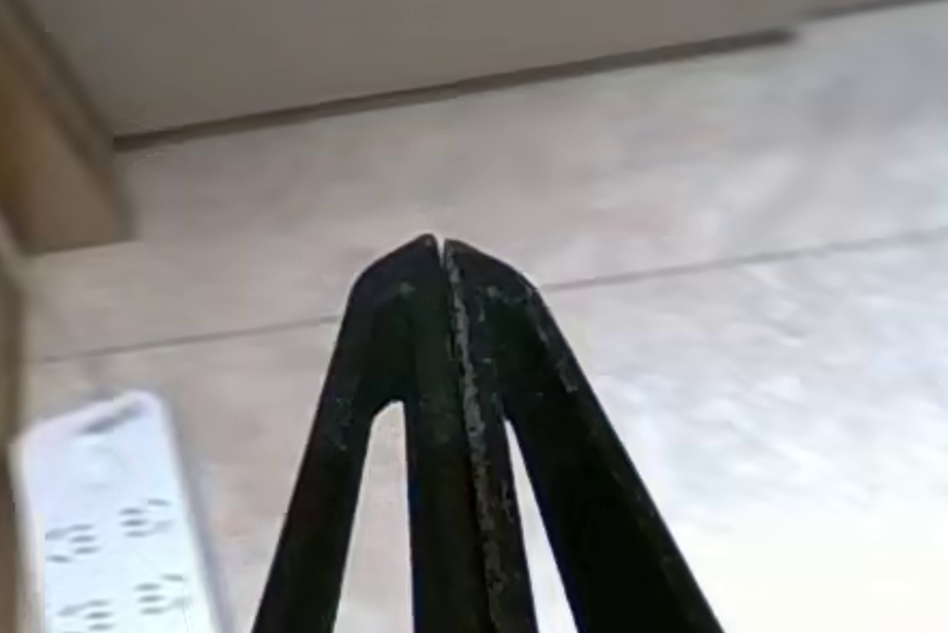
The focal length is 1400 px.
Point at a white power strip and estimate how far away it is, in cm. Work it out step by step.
Position in the image: (114, 552)
Edge pixels: (33, 596), (205, 560)
Span in pixels = √((205 - 33)² + (596 - 560)²) = 176 px
Real span ≈ 9.6 cm
Depth = focal length · real span / span in pixels = 1400 · 9.6 / 176 = 76.4 cm
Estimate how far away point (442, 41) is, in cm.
76.5
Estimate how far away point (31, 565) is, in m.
0.766
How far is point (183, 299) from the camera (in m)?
0.807
